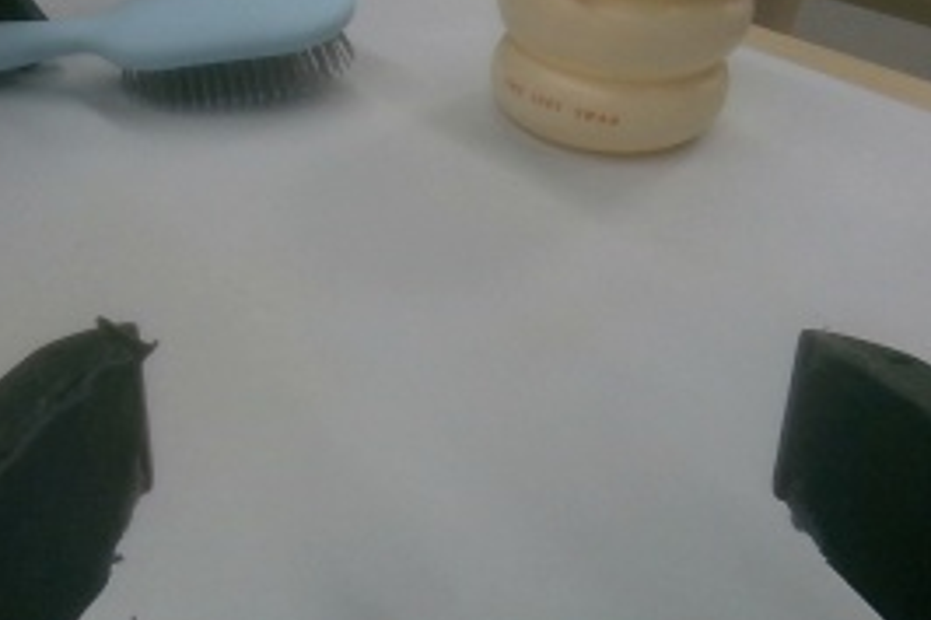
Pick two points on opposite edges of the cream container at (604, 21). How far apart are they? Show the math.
Actual size ≈ 9.3 cm
Edges: (505, 21), (747, 21)
Size in pixels = 747 − 505 = 242 px
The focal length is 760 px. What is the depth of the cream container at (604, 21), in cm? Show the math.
Depth = focal length × actual size / size in pixels = 760 × 9.3 / 242 = 29.2 cm
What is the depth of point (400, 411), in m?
0.212
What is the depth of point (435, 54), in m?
0.395
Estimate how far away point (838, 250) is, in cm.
27.5
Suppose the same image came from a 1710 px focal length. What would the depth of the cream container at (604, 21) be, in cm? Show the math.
Depth = focal length × actual size / size in pixels = 1710 × 9.3 / 242 = 65.7 cm
